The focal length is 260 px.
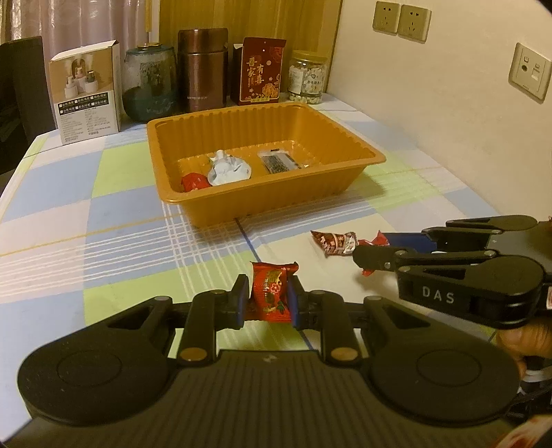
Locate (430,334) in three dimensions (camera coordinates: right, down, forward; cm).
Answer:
(4.9, 3.5, 6.1)

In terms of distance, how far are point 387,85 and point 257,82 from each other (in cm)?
32.5

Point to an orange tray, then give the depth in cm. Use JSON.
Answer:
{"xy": [263, 194], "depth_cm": 26.3}

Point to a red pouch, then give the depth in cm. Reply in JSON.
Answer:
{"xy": [272, 293], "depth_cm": 14.3}

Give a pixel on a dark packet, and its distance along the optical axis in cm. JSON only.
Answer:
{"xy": [279, 162], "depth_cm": 34.2}

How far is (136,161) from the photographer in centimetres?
36.0

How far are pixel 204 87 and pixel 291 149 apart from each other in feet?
0.813

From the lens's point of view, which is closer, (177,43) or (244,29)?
(177,43)

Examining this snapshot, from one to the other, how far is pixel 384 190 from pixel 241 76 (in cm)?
39.1

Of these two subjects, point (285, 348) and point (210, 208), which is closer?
point (285, 348)

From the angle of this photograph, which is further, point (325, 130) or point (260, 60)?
point (260, 60)

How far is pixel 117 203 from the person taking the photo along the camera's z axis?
28.5 centimetres

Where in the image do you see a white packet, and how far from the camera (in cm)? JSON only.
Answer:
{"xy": [228, 169], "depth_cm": 30.1}

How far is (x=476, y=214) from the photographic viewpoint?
0.345 metres

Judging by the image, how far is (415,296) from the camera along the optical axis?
121 millimetres

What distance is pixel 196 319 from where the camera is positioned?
0.257 feet

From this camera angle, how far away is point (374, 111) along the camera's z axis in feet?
1.995

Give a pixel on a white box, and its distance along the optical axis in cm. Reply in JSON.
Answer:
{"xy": [86, 100], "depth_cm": 35.6}

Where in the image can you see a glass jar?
(148, 86)

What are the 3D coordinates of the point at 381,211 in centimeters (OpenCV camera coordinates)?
(15.1, -0.9, 32.2)

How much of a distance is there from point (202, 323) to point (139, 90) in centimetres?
50.3

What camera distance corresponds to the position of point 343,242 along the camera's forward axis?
0.255 meters

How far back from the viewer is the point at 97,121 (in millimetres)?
395
